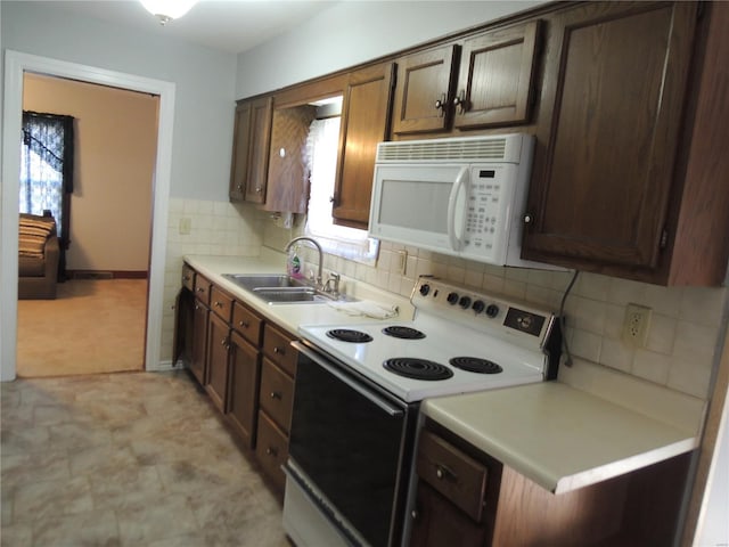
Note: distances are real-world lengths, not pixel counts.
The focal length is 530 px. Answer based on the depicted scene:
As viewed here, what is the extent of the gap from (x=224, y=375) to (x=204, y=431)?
345 mm

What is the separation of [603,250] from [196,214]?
3.18 m

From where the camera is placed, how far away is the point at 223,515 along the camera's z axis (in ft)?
7.47

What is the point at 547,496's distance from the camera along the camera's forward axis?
1.37m

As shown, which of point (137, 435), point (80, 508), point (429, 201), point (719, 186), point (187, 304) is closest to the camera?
point (719, 186)

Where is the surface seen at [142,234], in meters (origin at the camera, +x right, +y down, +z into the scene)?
(-3.02, -0.54, 7.23)

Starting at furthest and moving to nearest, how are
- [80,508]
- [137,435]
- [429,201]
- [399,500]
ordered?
[137,435]
[80,508]
[429,201]
[399,500]

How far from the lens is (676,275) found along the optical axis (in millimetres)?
1250

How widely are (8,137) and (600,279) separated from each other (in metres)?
3.41

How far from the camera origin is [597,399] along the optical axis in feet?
5.37

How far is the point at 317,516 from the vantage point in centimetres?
194

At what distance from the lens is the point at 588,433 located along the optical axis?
4.50 ft

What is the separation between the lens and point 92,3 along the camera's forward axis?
10.2 feet

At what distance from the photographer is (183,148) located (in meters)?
3.81

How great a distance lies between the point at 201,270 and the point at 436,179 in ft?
6.93

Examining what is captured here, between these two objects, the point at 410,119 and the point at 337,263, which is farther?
the point at 337,263

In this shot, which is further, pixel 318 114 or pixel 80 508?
pixel 318 114

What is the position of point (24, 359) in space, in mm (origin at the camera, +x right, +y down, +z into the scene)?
(-2477, 626, 3865)

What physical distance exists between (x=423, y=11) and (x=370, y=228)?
0.87m

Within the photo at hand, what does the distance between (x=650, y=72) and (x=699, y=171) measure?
0.26 metres

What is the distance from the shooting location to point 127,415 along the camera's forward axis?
3121 mm

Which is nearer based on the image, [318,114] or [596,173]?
[596,173]

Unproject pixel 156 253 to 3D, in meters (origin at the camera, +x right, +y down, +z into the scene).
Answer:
(-1.49, -0.14, 3.80)
